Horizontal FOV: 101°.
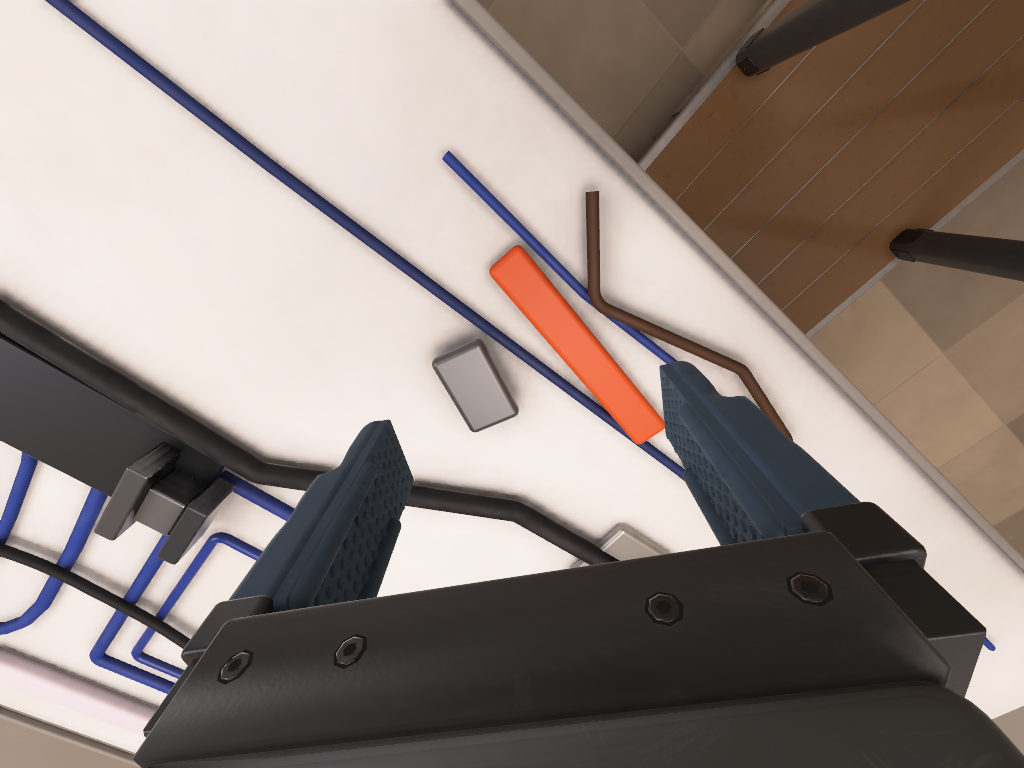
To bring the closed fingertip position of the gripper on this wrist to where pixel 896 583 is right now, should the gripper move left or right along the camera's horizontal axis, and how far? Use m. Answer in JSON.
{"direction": "right", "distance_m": 0.049}

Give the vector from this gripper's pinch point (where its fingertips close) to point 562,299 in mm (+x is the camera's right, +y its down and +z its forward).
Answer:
(36, -85, 200)

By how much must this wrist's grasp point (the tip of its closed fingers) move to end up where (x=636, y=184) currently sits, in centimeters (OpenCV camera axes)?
(8.7, -16.5, 16.6)

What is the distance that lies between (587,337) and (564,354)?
0.97 inches

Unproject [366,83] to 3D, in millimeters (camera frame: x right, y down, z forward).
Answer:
(-103, -213, 301)

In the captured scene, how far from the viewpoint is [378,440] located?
0.140 m

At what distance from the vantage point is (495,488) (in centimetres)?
44.8

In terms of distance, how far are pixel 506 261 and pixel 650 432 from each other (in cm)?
20.7

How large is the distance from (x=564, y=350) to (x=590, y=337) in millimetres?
25

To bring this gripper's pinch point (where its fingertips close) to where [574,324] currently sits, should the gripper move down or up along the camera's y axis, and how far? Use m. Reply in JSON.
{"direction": "up", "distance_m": 0.065}

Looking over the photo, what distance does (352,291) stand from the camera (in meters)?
0.363

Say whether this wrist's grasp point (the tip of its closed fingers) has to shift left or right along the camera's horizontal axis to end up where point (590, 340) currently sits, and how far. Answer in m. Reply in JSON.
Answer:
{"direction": "right", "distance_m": 0.062}

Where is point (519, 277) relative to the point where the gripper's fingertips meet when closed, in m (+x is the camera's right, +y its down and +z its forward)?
(0.000, -0.101, 0.191)

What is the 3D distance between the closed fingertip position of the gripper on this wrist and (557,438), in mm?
274

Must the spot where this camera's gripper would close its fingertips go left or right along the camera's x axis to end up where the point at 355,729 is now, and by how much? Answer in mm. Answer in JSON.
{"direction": "left", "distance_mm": 24}

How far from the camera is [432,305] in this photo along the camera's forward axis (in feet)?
1.204

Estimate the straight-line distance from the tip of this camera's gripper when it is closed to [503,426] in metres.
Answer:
0.265

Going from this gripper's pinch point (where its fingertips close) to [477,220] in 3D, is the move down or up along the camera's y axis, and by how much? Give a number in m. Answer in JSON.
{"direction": "up", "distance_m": 0.145}

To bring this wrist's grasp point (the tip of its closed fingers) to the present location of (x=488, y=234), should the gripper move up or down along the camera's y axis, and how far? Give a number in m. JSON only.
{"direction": "up", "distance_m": 0.135}

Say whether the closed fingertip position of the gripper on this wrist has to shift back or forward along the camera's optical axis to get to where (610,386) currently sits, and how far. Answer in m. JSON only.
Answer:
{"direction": "forward", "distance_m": 0.230}
